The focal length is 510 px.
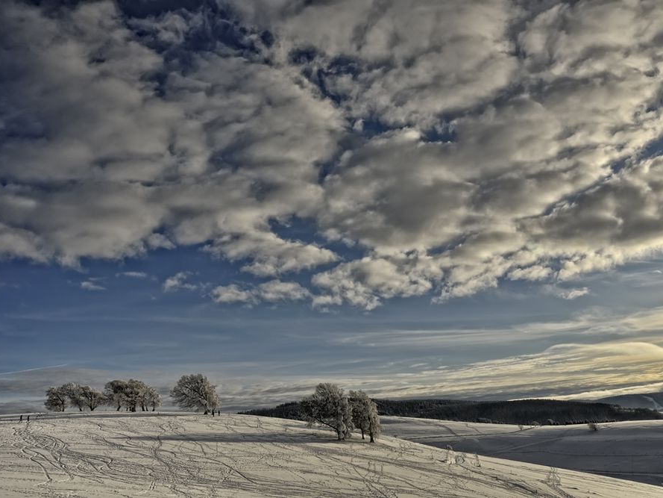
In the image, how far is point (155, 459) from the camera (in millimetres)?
47243

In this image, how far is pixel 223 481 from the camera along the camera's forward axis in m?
39.2

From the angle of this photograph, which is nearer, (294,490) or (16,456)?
(294,490)

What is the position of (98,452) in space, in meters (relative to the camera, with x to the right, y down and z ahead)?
(-22.79, 19.93, 50.29)

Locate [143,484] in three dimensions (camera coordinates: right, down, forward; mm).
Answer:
(-13292, 16767, 36357)

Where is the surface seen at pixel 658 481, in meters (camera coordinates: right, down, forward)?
(38.22, 27.34, 58.47)

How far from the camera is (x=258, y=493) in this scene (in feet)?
117

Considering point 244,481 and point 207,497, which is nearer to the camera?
point 207,497

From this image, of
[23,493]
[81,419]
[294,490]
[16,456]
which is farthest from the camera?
[81,419]

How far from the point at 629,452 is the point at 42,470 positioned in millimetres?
73206

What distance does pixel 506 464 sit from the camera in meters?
57.9

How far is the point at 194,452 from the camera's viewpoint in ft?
170

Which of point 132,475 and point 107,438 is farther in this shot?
point 107,438

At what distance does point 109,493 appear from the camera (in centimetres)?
3222

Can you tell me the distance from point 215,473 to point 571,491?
1211 inches

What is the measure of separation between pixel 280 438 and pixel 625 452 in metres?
49.2

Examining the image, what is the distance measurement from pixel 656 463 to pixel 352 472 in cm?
4610

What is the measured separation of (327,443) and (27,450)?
31.8 meters

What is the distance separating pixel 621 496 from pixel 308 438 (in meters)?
36.0

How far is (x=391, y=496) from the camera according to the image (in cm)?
3742

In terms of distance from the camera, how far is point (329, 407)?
67.0 meters

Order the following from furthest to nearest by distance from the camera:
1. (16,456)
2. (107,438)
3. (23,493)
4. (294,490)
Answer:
1. (107,438)
2. (16,456)
3. (294,490)
4. (23,493)

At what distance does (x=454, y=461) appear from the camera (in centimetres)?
5614
